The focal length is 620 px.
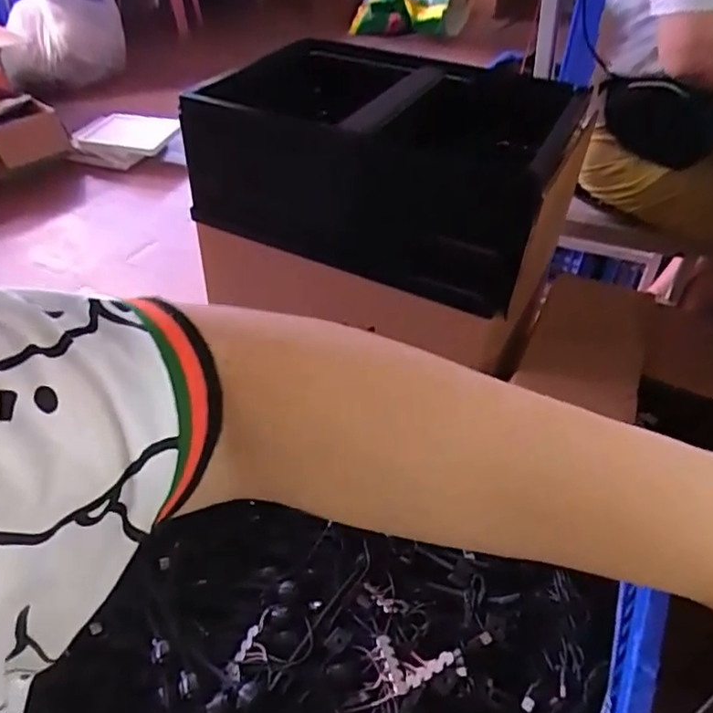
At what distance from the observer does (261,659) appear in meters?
0.715

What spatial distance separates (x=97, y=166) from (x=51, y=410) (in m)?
2.562

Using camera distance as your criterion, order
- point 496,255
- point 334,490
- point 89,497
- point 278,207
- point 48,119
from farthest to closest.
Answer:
point 48,119, point 278,207, point 496,255, point 334,490, point 89,497

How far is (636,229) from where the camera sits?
1.321m

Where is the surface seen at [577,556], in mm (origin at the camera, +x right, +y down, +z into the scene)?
(84, 76, 233)

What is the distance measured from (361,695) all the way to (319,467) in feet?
1.784

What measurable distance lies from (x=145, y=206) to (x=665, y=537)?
229.2cm

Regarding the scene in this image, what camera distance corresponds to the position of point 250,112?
3.180ft

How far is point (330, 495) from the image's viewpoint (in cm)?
25.5

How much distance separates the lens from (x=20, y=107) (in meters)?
2.229

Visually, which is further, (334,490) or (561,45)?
(561,45)

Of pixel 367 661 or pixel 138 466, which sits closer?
pixel 138 466

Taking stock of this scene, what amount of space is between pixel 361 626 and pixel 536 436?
1.941 ft

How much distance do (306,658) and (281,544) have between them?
170 mm

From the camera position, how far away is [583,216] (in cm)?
130.4

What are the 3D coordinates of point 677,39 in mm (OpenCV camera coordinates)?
(527, -520, 1018)

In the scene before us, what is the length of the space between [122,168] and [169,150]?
0.211 metres

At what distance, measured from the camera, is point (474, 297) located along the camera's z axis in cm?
98.5

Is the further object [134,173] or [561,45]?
[134,173]

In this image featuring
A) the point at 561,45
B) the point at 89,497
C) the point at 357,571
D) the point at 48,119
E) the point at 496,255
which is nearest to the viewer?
the point at 89,497

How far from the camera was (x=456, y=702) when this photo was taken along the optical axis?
0.658 metres

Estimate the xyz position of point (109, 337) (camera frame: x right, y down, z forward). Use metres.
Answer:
(-0.087, -0.007, 0.217)

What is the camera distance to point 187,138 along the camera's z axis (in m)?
1.064
